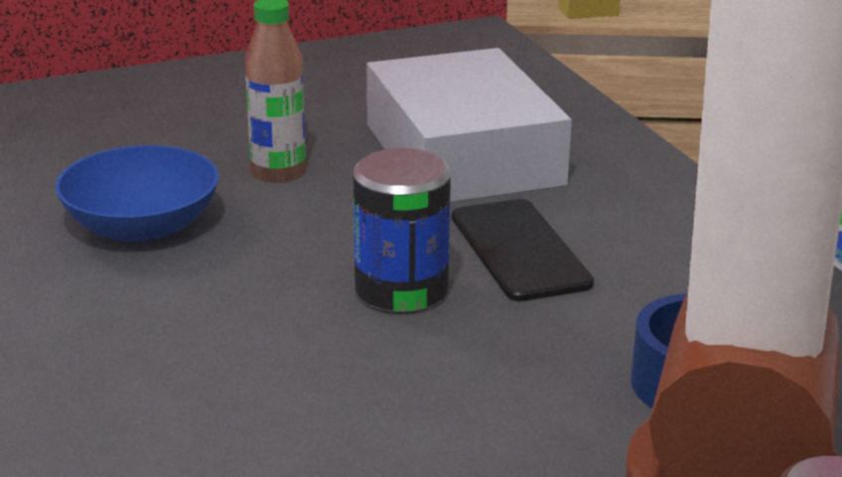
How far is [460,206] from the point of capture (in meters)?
1.240

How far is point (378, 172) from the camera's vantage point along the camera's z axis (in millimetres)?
1049

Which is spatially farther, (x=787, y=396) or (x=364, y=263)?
(x=364, y=263)

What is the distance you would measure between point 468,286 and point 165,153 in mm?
312

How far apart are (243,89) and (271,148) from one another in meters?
0.224

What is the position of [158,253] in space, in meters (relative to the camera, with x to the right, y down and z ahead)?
(-0.218, 0.013, 1.160)

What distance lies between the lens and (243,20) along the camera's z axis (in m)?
1.546

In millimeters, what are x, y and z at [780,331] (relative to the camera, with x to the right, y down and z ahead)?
(201, 52, 780)

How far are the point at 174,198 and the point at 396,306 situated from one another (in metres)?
0.267

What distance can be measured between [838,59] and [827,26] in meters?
0.021

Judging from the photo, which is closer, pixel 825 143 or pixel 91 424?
pixel 825 143

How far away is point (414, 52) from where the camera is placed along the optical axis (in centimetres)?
156.3

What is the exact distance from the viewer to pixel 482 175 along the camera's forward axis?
4.079 feet

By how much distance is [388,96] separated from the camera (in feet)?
4.264

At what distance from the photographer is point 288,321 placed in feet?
3.513

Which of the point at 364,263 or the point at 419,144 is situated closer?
the point at 364,263

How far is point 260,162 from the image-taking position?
4.167ft
